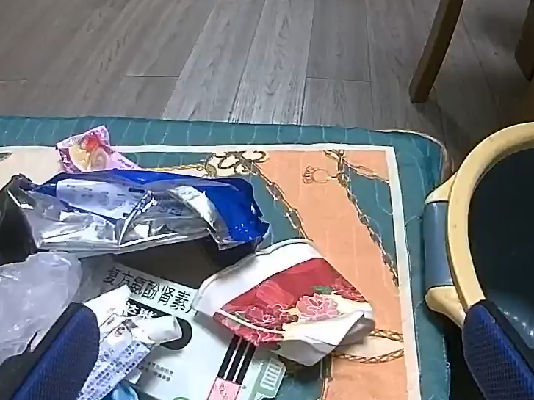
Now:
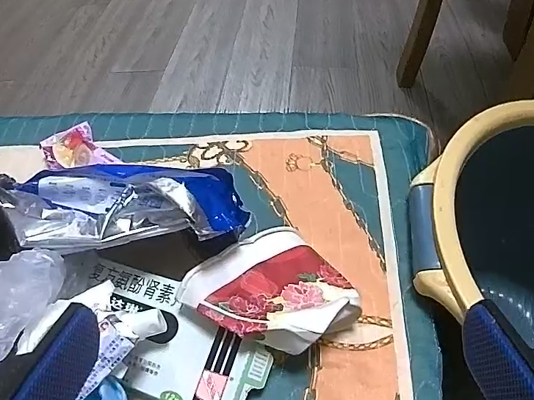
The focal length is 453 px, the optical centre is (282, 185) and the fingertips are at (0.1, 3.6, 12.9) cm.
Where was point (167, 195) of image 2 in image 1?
[187, 203]
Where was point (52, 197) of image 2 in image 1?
[70, 199]
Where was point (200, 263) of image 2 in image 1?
[217, 271]
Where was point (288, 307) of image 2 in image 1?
[303, 319]
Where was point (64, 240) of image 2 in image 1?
[81, 243]
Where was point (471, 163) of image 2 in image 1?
[485, 181]
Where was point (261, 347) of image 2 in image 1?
[274, 357]
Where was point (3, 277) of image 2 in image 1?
[21, 279]
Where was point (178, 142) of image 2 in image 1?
[195, 150]
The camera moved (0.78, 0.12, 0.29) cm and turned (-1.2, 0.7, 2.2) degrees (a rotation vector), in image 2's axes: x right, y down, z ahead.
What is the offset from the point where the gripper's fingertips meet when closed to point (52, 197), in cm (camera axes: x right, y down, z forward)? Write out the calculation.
Match in image 1: (70, 199)
Lens distortion: too large to triangulate
Estimated depth ≈ 25.0 cm
Right of the camera ≈ -14.0 cm
Down from the camera ≈ 0.7 cm
Offset = (right, down, depth) - fingertips = (-14.0, 0.7, 25.0) - (0.1, 3.6, 12.9) = (-14.1, -2.9, 12.1) cm
If I closed now, would that point be between the fingertips? no
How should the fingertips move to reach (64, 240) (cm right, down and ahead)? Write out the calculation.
Match in image 1: (81, 243)
Lens distortion: too large to triangulate
Estimated depth ≈ 23.0 cm
Right of the camera ≈ -12.1 cm
Down from the camera ≈ 3.1 cm
Offset = (right, down, depth) - fingertips = (-12.1, 3.1, 23.0) - (0.1, 3.6, 12.9) = (-12.2, -0.5, 10.1) cm
If I closed now, would that point be between the fingertips? no
